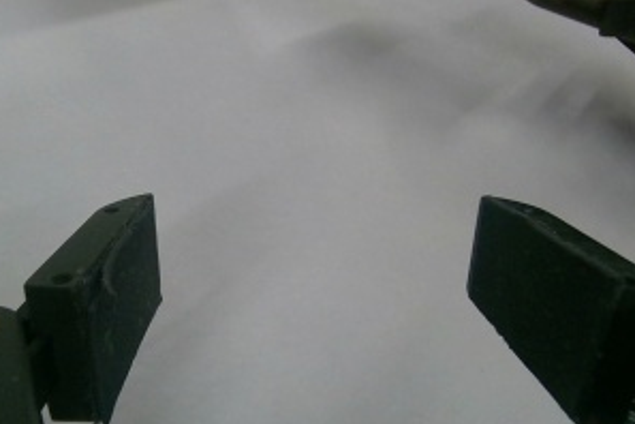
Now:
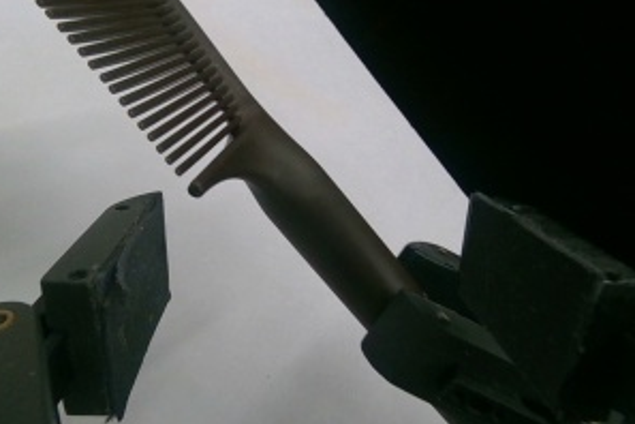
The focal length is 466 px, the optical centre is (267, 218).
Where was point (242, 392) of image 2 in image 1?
[431, 63]
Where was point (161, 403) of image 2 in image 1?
[388, 56]
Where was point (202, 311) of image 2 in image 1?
[396, 21]
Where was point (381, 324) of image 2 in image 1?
moved
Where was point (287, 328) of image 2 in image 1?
[450, 41]
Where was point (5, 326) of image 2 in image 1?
on the gripper
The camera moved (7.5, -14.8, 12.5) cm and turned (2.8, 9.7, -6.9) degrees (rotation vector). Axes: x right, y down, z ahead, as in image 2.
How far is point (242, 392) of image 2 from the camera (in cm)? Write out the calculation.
In image 1: (431, 63)
Lens distortion: small
Without the rotation = (431, 63) rotated by (-2.8, -9.7, 6.9) degrees = (360, 109)
Disparity in y = 109 - 392 = -283 px
Pixels from centre = 109 - 218 = -109 px
Depth = (focal length * move down - pixels from centre * move ahead) / disparity = (466 * (-14.8) - (-109) * 12.5) / (-283) = (-6896.8 - (-1362.5)) / (-283) = -5534.3 / (-283) = 19.6 cm
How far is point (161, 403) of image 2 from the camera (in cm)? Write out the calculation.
In image 1: (388, 56)
Lens distortion: small
Without the rotation = (388, 56) rotated by (-2.8, -9.7, 6.9) degrees = (322, 96)
Disparity in y = 96 - 403 = -307 px
Pixels from centre = 96 - 218 = -122 px
Depth = (focal length * move down - pixels from centre * move ahead) / disparity = (466 * (-14.8) - (-122) * 12.5) / (-307) = (-6896.8 - (-1525)) / (-307) = -5371.8 / (-307) = 17.5 cm
